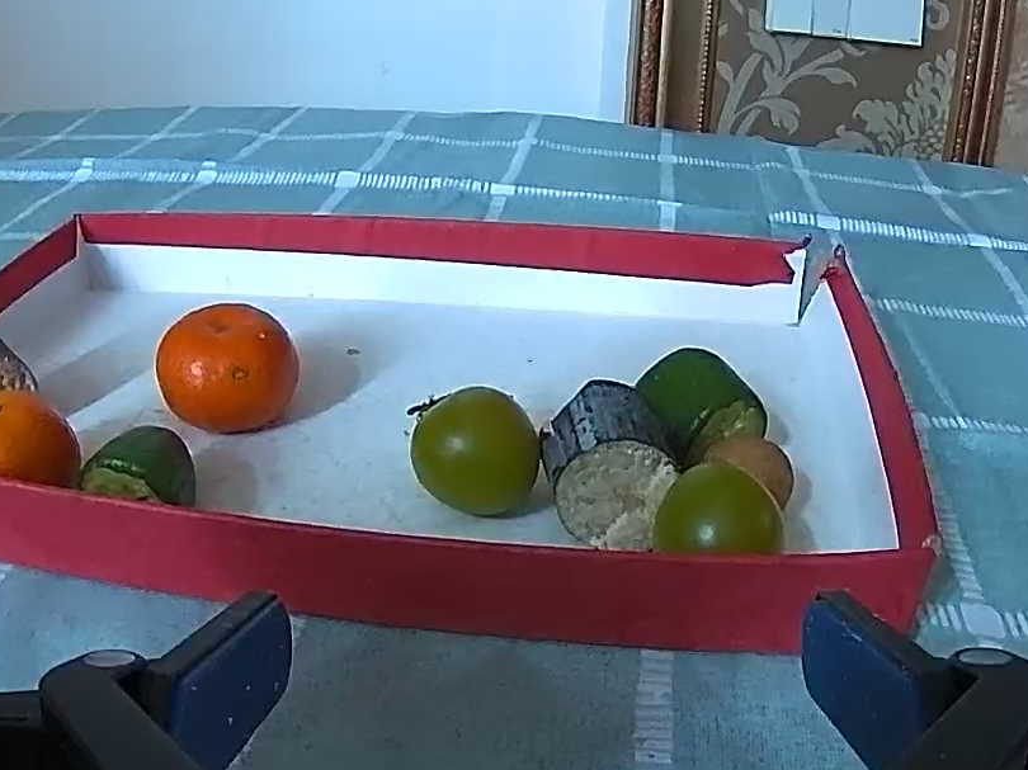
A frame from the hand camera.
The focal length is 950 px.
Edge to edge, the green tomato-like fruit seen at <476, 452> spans 3.5 centimetres.
